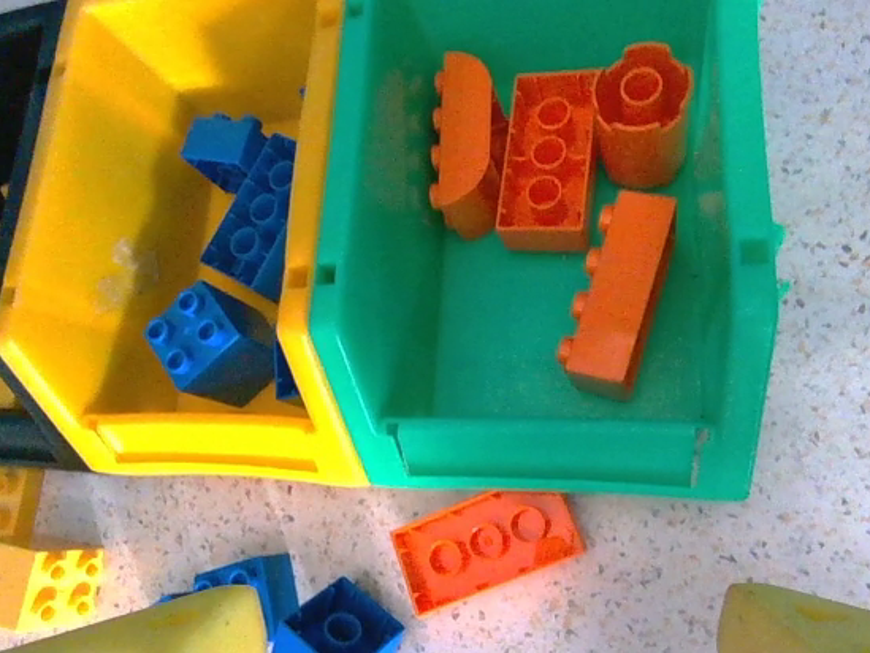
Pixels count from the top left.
Which side should I shove the orange brick at pixel <628, 268> from, left or right, so it slides out of the frame across the more distant side edge?
Answer:
right
To move the orange brick at pixel <628, 268> farther from the middle of the picture, which way would it have to go, right or left?
Answer:
right
If the items were listed from top to bottom as they appear in the image, would the blue brick at pixel <343, 637> come after the orange brick at pixel <628, 268>?
Answer:
yes
Coming at the blue brick at pixel <343, 637> from the side nearest the gripper: is that from the right or left in the image?
Answer:
right
